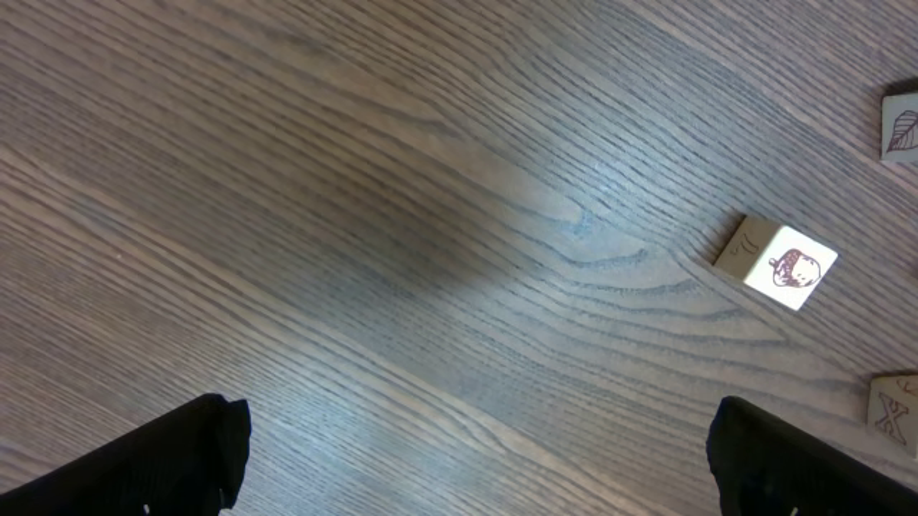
Is the width of the face drawing shorter than 4 centimeters? Answer: yep
Tell me whether the cream picture cube at <894, 389> needs to go down or up in the image to reach the face drawing. Answer: up
